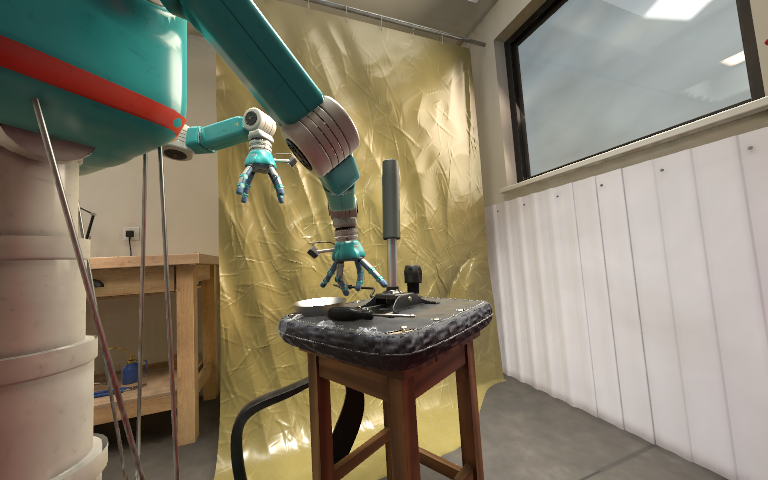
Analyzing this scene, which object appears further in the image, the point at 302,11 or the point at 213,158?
the point at 213,158

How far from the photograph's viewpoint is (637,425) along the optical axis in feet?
3.835

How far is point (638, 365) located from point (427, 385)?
1.102m

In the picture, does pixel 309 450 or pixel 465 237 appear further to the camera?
pixel 465 237

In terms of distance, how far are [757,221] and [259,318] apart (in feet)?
5.978

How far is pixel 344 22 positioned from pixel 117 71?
162.4 centimetres

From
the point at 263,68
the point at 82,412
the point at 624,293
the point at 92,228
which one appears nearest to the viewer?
the point at 263,68

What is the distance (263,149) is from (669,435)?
1765mm

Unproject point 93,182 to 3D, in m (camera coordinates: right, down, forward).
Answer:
(-1.771, -0.351, 1.718)

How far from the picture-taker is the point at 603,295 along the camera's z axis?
127.1cm

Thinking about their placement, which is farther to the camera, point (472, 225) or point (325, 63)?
point (472, 225)

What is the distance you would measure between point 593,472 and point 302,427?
1142 mm

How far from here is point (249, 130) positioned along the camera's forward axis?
796mm

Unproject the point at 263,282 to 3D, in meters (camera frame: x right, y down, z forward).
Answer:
(-0.569, 0.201, 1.331)

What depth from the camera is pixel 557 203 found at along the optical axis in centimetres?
147.1

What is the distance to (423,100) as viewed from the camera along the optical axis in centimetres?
175.3

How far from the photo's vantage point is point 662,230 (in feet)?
3.517

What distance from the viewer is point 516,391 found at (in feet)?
5.289

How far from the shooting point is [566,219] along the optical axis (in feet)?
4.684

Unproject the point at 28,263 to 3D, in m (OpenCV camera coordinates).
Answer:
(-0.493, 0.033, 0.391)

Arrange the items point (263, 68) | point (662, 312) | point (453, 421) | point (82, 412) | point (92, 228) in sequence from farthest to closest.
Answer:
point (92, 228) > point (453, 421) > point (662, 312) > point (82, 412) > point (263, 68)

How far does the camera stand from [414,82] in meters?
1.745

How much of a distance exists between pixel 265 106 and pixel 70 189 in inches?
13.56
